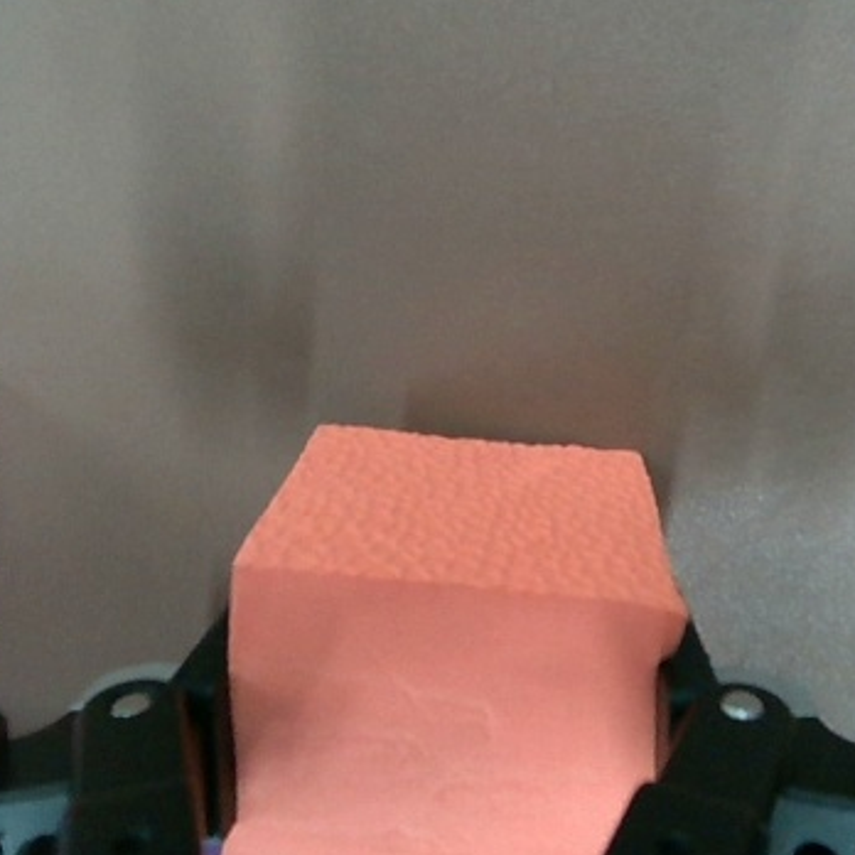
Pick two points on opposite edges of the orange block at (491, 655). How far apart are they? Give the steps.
Real size ≈ 5.4 cm
Opposite edges: (232, 646), (659, 661)
Size in pixels = √((659 − 232)² + (661 − 646)²) = 427 px
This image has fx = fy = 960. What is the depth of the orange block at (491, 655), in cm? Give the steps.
Distance = focal length × real size ÷ size in pixels = 960 × 5.4 ÷ 427 = 12.1 cm
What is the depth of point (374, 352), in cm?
18.2
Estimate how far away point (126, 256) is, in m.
0.189
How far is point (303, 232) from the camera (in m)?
0.181
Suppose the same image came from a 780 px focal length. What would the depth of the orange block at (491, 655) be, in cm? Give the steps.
Distance = focal length × real size ÷ size in pixels = 780 × 5.4 ÷ 427 = 9.9 cm
